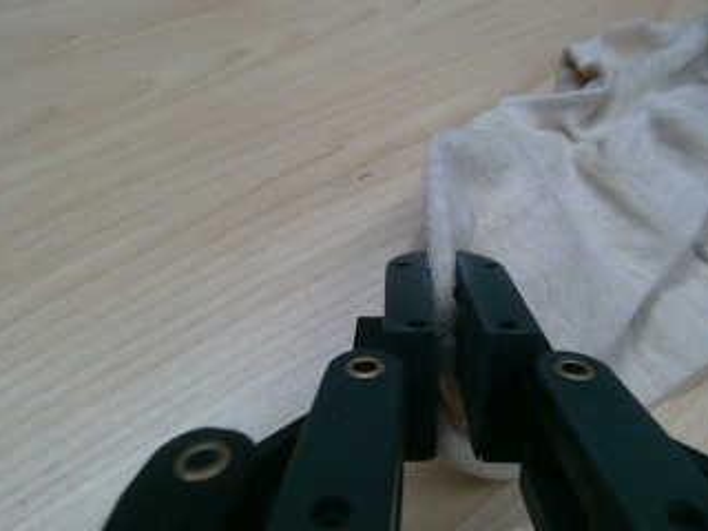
For this image, determine the depth of point (80, 184). Use m. Answer: ~0.198m.
As seen in the photo, which lies farther from the camera: point (74, 138) or point (450, 158)? Answer: Point (74, 138).
Compare the depth of point (326, 195) and the fabric at (611, 200); which is closer to the camera? Answer: The fabric at (611, 200).
How far does the camera sit from point (605, 498) in m? Answer: ~0.048m.
